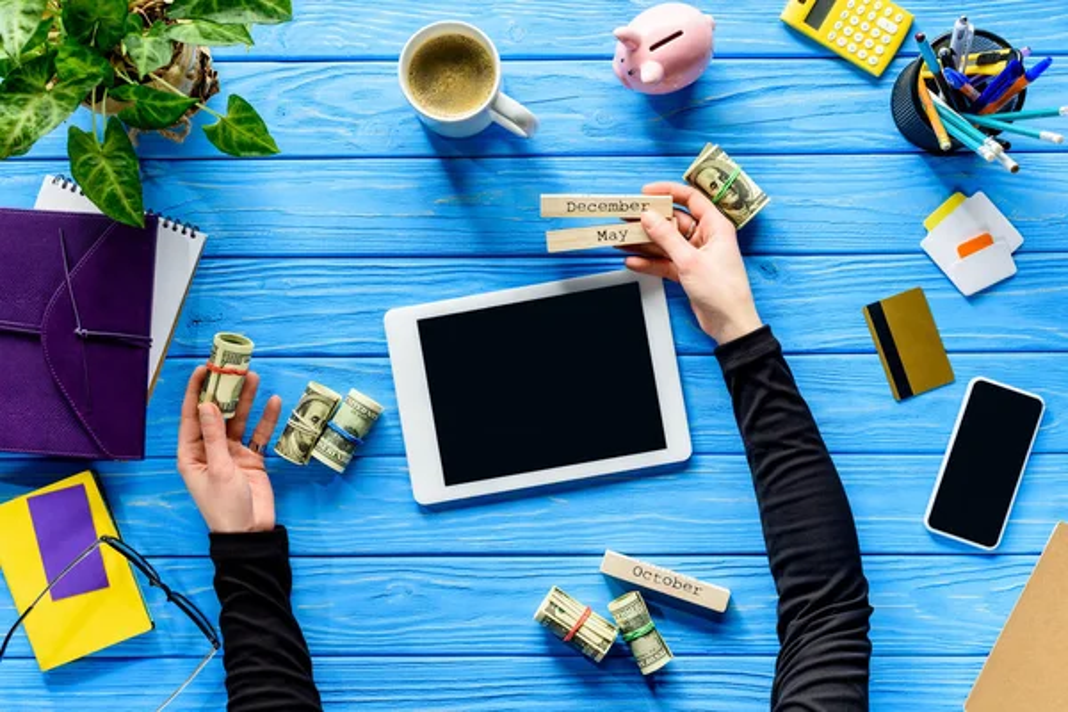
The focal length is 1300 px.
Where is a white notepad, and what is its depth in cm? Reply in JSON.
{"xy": [166, 273], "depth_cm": 108.1}
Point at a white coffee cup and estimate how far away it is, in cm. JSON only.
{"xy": [479, 114], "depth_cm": 102.6}
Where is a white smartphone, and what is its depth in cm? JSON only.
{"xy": [985, 463], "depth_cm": 108.8}
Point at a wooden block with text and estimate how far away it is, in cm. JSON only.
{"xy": [604, 205], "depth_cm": 105.1}
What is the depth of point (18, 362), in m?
1.046
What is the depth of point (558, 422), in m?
1.092
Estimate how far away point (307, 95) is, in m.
1.093
